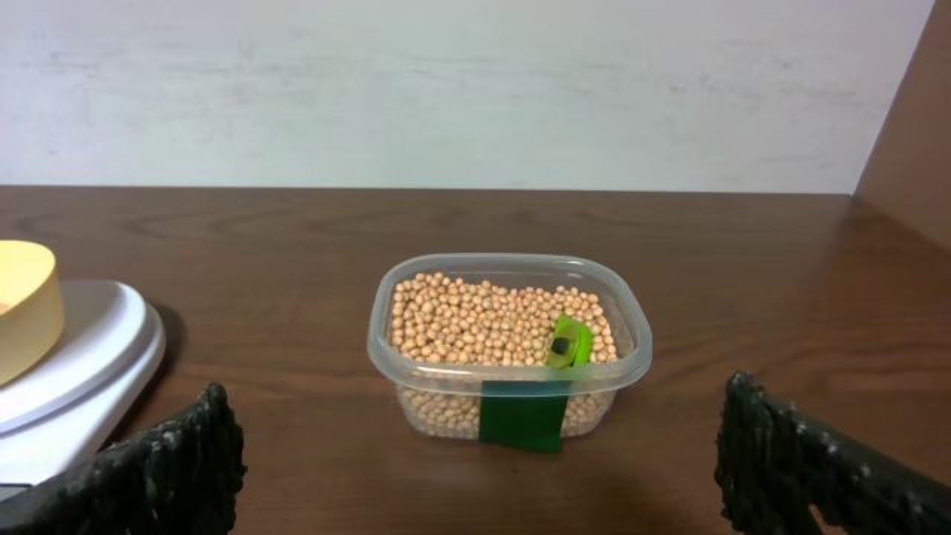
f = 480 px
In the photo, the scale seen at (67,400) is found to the left of the gripper.
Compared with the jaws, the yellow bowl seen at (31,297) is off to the left.
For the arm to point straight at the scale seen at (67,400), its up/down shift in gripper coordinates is 110 millimeters down.
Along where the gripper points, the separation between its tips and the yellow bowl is 157 millimeters.
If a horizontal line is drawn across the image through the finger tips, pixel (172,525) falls below it.
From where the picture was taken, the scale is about 269 millimeters away.
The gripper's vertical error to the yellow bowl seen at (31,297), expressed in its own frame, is 54 millimeters down.
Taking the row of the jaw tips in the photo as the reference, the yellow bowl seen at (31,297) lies above it.
